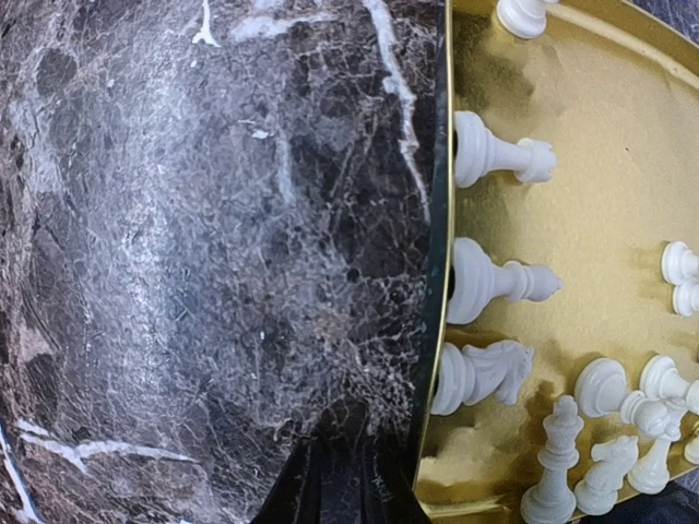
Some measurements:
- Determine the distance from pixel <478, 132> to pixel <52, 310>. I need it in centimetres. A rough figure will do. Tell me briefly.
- The distance separating pixel <478, 132> and pixel <52, 310> is roughly 12 cm.
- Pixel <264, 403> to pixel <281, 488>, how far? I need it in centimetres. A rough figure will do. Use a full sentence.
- Measured in 3D, the distance from pixel <264, 403> to pixel <281, 488> is 3 cm.
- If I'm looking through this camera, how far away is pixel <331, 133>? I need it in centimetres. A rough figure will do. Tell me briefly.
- The photo places pixel <331, 133> at a depth of 9 cm.
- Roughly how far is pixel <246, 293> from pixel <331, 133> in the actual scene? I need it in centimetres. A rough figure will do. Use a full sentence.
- Pixel <331, 133> lies at a distance from pixel <246, 293> of about 5 cm.
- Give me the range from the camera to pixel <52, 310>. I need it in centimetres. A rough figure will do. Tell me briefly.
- From the lens, pixel <52, 310> is about 9 cm away.
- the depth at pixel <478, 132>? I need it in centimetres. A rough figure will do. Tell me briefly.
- The photo places pixel <478, 132> at a depth of 7 cm.
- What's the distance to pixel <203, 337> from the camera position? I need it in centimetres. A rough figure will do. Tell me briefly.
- Measured from the camera, pixel <203, 337> is 9 cm away.
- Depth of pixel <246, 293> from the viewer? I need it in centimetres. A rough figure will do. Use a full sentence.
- Seen from the camera, pixel <246, 293> lies at a depth of 9 cm.
